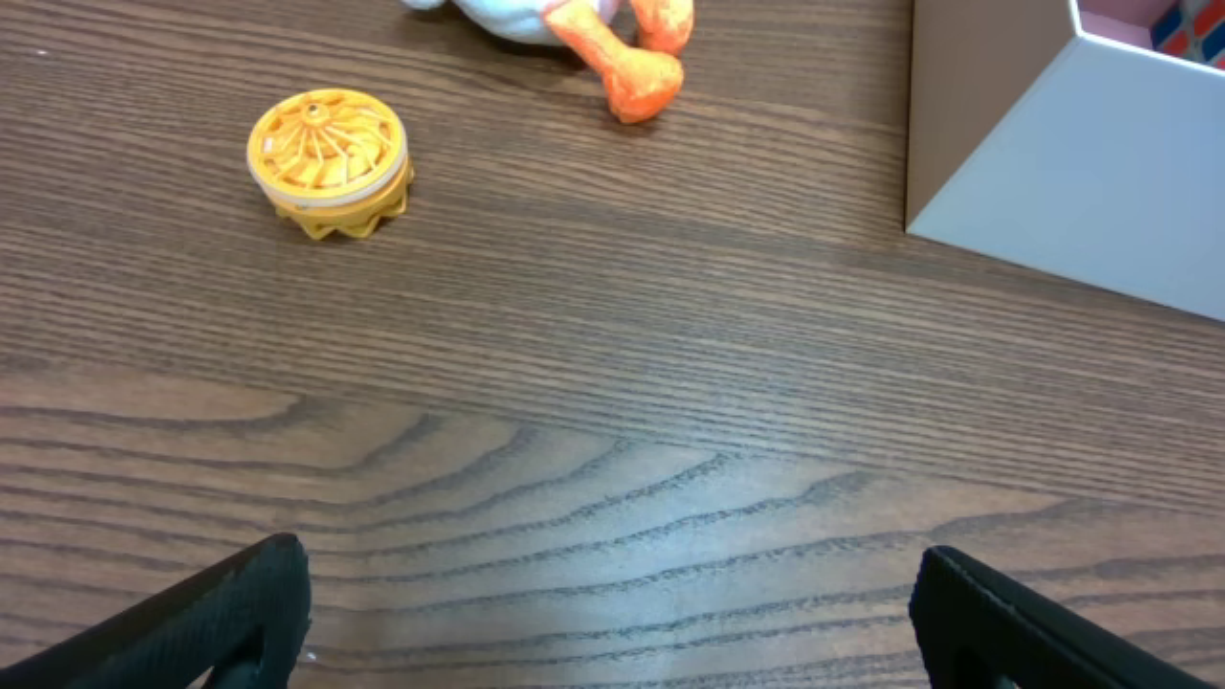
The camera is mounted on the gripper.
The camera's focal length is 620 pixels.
More than 8 cm wide: is that true of the round yellow toy? (Y/N) Answer: N.
what is distance of the round yellow toy to the camera
[cm] No need to be exact. Answer: 20 cm.
